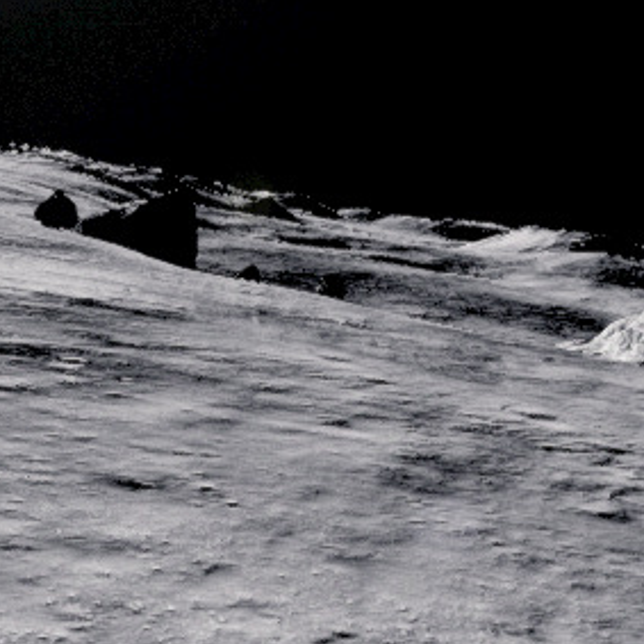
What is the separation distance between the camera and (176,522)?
11.6m

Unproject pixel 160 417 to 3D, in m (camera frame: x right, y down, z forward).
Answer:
(-3.73, 2.28, 16.97)

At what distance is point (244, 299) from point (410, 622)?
99.7ft

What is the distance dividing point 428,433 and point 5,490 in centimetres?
1139

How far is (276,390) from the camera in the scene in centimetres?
2148

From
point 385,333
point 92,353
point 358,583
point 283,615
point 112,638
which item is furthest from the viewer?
point 385,333

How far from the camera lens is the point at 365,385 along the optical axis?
79.4 feet

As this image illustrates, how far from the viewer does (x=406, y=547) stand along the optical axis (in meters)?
12.2

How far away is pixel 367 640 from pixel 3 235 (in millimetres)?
45676

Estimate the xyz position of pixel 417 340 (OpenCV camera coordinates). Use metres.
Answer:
(4.73, 1.01, 35.53)

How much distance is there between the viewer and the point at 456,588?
433 inches

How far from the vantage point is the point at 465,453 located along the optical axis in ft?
60.6

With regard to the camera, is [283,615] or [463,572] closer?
[283,615]

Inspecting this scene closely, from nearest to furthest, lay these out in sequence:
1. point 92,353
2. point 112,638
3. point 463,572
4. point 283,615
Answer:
point 112,638
point 283,615
point 463,572
point 92,353

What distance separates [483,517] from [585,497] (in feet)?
12.5

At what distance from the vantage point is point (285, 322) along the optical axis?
113 feet

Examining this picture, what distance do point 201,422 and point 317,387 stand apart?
6159 millimetres

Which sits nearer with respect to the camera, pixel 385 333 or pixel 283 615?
pixel 283 615

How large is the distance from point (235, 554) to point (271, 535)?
3.24ft

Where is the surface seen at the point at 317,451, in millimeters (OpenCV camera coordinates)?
(-79, 3020, 16570)

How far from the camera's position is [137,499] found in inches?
483

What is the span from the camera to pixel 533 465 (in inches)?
729

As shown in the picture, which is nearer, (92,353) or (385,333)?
(92,353)
